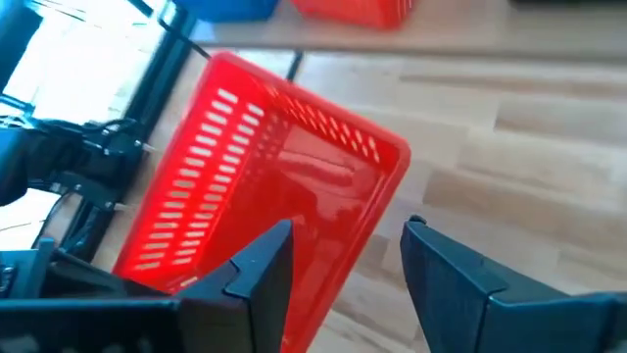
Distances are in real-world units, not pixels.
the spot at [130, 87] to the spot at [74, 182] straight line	22.6 centimetres
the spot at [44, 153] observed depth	43.8 centimetres
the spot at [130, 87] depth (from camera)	61.5 centimetres
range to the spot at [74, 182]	48.3 centimetres
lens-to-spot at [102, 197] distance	50.6 centimetres
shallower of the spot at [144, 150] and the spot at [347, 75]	the spot at [347, 75]
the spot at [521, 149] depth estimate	29.5 centimetres
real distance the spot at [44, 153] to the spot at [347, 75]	43.2 centimetres
